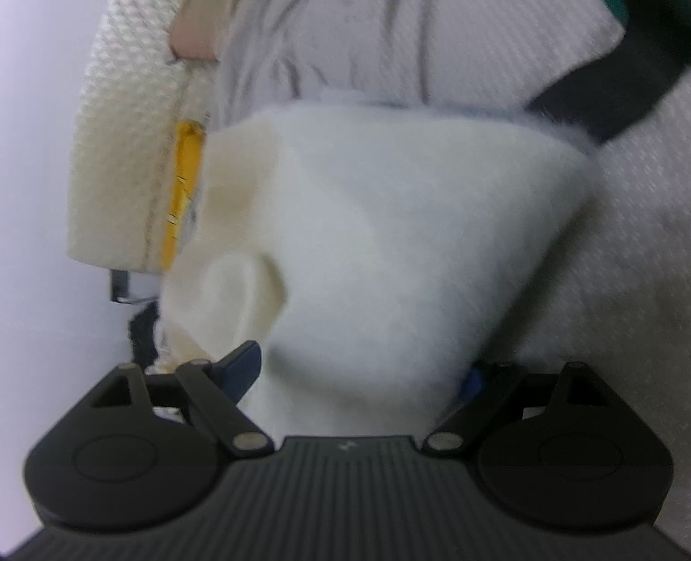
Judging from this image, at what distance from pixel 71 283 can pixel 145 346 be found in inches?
17.33

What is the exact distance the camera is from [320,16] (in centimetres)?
30.4

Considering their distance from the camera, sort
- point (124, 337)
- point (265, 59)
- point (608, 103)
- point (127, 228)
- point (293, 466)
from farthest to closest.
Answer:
1. point (124, 337)
2. point (127, 228)
3. point (265, 59)
4. point (608, 103)
5. point (293, 466)

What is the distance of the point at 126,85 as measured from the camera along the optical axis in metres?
0.74

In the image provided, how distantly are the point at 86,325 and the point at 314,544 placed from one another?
167.9cm

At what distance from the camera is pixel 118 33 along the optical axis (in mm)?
621

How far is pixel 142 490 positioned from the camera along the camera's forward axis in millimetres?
38

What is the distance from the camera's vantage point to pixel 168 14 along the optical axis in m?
0.65

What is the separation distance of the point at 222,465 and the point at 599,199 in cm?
13.1

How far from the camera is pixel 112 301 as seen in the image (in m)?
1.20

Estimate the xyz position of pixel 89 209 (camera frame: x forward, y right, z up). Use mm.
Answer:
(904, -922, 243)

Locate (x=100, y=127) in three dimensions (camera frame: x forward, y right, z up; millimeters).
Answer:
(779, -811, 492)

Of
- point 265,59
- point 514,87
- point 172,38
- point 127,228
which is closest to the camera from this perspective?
point 514,87

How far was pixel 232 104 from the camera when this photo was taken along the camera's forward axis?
1.845ft

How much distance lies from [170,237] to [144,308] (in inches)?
21.84

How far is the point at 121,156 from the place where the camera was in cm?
86.2

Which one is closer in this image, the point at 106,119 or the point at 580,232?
the point at 580,232

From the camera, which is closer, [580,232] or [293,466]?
[293,466]

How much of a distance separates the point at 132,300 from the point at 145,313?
0.08 meters

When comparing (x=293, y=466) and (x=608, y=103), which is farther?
(x=608, y=103)

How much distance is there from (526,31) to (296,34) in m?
0.37

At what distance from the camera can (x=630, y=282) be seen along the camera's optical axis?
79 mm

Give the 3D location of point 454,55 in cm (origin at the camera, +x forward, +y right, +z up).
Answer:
(13.9, 5.8, 11.9)
